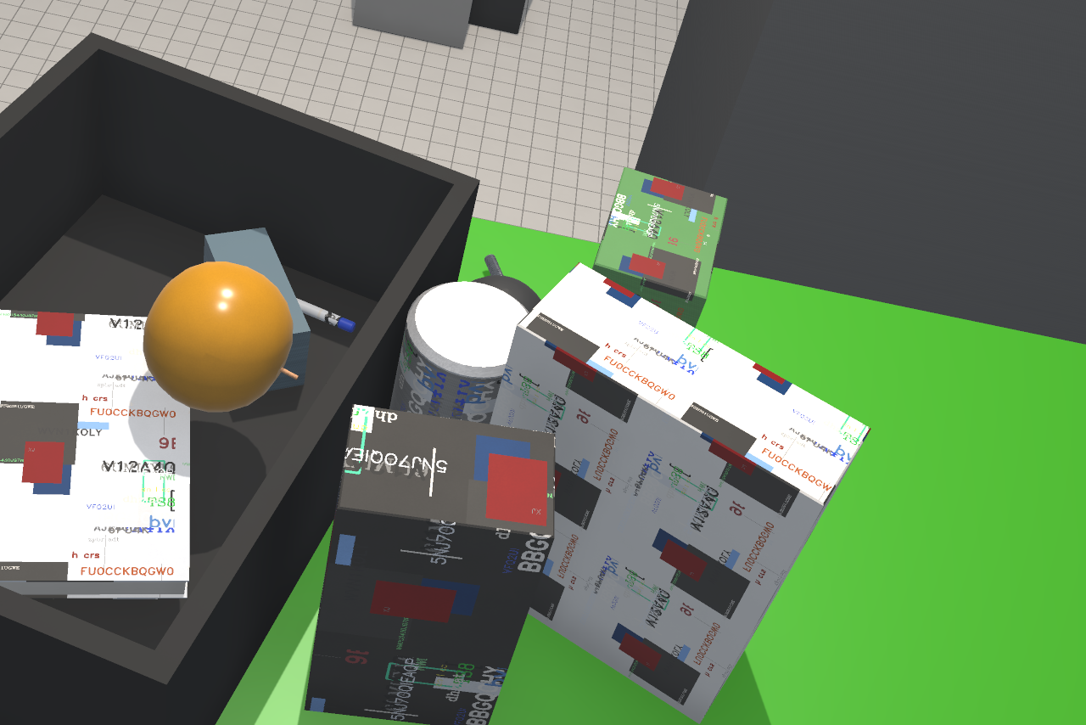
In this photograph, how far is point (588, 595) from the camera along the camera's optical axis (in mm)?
749

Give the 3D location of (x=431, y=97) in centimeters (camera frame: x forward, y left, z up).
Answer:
(241.8, 19.2, 45.6)

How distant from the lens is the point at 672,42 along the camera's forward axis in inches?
106.12

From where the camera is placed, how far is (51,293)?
2.867 ft

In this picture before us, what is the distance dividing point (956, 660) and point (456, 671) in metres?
0.32

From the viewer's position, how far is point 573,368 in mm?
658

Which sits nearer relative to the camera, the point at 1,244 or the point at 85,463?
the point at 85,463

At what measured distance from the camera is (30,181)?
84.0 cm

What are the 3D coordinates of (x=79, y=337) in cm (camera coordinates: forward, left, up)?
(79.1, 26.1, 1.4)

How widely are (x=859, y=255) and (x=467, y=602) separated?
119.6 cm

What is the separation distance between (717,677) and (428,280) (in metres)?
0.27

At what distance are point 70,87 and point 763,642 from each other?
52.5cm

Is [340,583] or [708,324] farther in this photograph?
[708,324]

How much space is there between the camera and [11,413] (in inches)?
29.42

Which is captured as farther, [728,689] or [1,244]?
[1,244]

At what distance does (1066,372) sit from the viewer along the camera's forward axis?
102.8 cm

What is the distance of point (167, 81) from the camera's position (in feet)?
2.82

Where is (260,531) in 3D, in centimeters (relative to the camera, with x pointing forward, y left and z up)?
(64.4, 12.9, -7.7)

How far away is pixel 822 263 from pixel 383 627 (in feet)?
3.92

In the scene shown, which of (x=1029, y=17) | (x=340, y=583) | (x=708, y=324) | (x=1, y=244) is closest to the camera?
(x=340, y=583)

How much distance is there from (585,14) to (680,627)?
7.003ft

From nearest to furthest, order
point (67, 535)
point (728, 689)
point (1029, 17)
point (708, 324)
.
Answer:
point (67, 535), point (728, 689), point (708, 324), point (1029, 17)

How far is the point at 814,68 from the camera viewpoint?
155.3 cm
